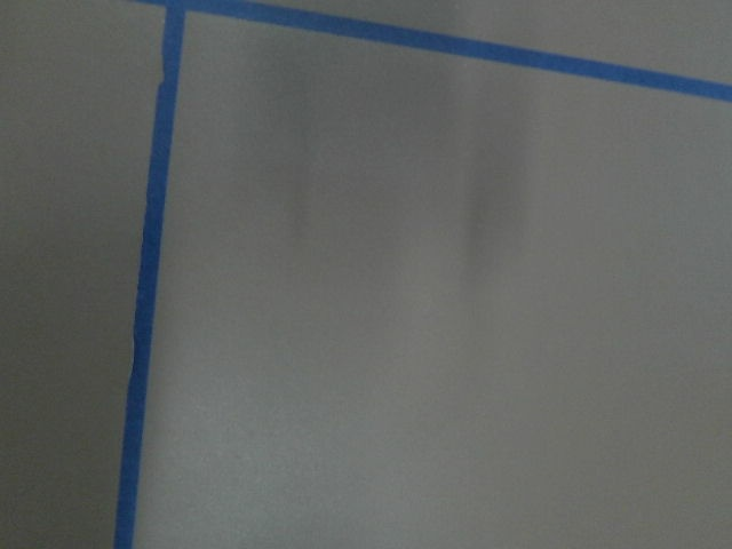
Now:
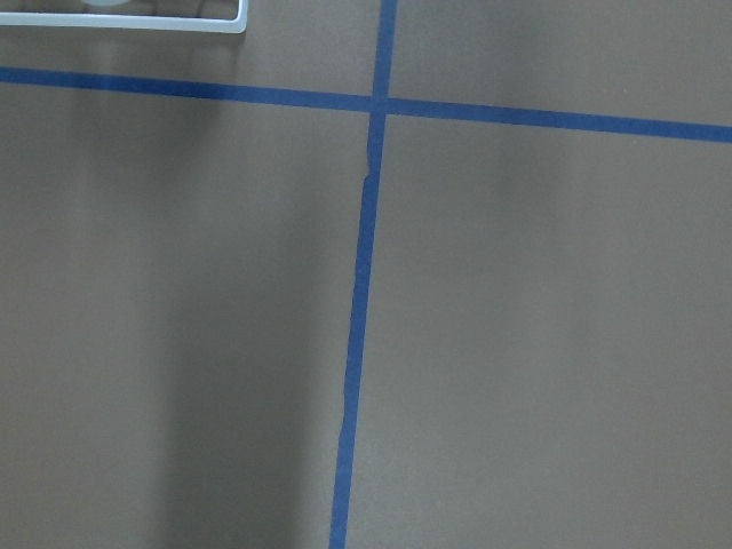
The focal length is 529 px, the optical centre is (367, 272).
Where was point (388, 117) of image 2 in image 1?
[189, 14]
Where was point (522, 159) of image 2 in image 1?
[342, 77]
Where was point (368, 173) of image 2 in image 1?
[163, 80]
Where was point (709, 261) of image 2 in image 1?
[534, 200]
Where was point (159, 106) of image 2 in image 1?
out of view
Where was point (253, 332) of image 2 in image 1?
[18, 265]
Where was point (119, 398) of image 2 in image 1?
out of view
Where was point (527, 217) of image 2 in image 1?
[347, 144]
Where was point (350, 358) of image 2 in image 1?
[141, 298]
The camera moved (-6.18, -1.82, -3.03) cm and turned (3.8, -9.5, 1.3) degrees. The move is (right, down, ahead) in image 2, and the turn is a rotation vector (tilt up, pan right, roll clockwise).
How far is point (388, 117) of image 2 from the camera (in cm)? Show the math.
Match in image 1: (189, 14)
Lens distortion: small
Corrected for the turn = (189, 14) rotated by (-3.8, 9.5, -1.3) degrees = (281, 68)
Disparity in x = 281 - 388 = -107 px
Pixels from centre = 281 - 367 = -86 px
Depth = (focal length * move right - pixels from centre * move ahead) / disparity = (529 * (-6.18) - (-86) * (-3.03)) / (-107) = (-3269.22 - 260.58) / (-107) = -3529.8 / (-107) = 33.0 cm
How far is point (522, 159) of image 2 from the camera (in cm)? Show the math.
Match in image 1: (342, 77)
Lens distortion: small
Corrected for the turn = (342, 77) rotated by (-3.8, 9.5, -1.3) degrees = (426, 115)
Disparity in x = 426 - 522 = -96 px
Pixels from centre = 426 - 367 = 59 px
Depth = (focal length * move right - pixels from centre * move ahead) / disparity = (529 * (-6.18) - 59 * (-3.03)) / (-96) = (-3269.22 - (-178.77)) / (-96) = -3090.45 / (-96) = 32.2 cm
